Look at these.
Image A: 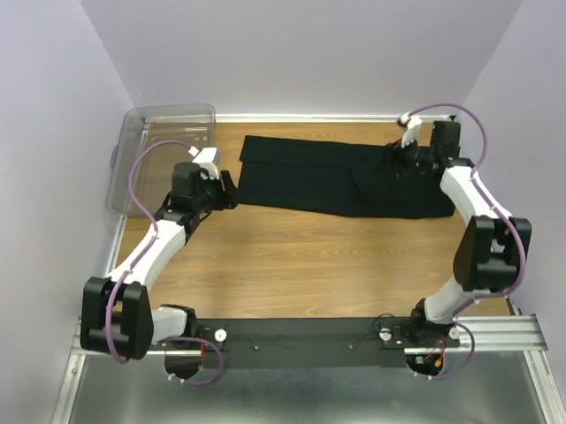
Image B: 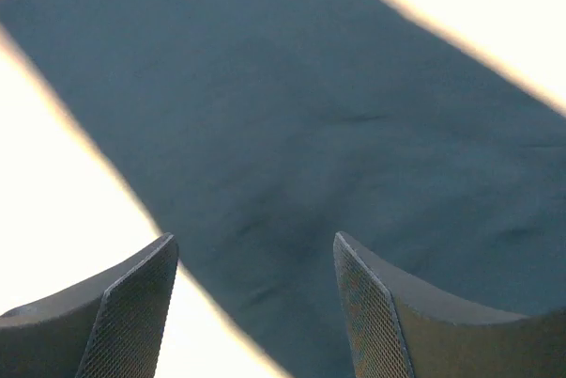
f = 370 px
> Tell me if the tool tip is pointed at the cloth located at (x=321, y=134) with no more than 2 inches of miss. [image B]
No
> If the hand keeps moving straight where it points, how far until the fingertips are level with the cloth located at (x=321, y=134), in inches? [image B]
5.7
